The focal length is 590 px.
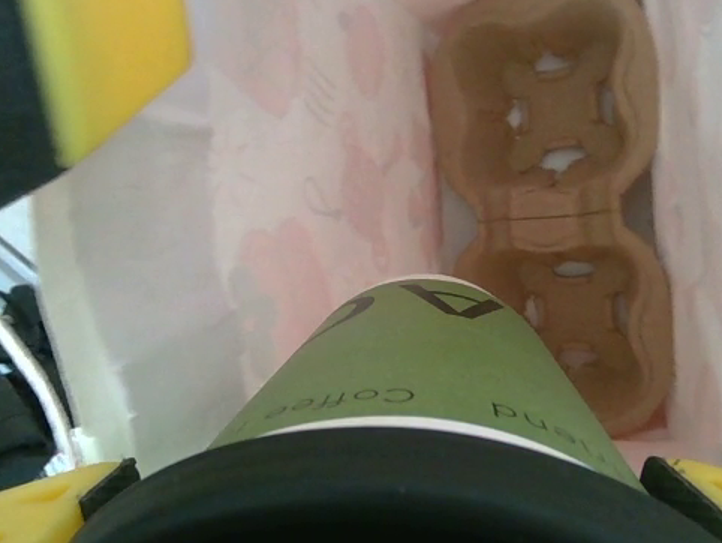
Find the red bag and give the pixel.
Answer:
[282, 207]

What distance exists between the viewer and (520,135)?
0.300m

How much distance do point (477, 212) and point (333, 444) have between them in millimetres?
246

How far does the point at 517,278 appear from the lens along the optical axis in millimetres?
294

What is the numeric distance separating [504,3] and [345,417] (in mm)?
256

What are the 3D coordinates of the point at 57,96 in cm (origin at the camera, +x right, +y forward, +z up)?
(-4.2, 8.2, 2.4)

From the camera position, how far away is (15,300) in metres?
0.463

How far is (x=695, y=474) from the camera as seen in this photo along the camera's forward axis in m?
0.080

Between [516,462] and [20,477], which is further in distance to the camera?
[20,477]

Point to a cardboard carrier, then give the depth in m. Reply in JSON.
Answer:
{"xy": [551, 207], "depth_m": 0.270}

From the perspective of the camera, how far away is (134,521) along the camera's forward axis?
0.177 ft

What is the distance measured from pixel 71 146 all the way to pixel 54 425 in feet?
1.210

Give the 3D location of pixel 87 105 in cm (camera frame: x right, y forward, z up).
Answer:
(-4.0, 8.7, 2.4)

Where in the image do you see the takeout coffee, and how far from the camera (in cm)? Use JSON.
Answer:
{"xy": [424, 357], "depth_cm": 8.0}

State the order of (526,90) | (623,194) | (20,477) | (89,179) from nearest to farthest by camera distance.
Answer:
(89,179), (623,194), (526,90), (20,477)

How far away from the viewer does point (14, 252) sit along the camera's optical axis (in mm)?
469

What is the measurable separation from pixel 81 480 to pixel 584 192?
23.6cm

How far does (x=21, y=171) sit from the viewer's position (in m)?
0.082

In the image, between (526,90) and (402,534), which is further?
(526,90)

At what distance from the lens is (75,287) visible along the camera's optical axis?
4.29 inches
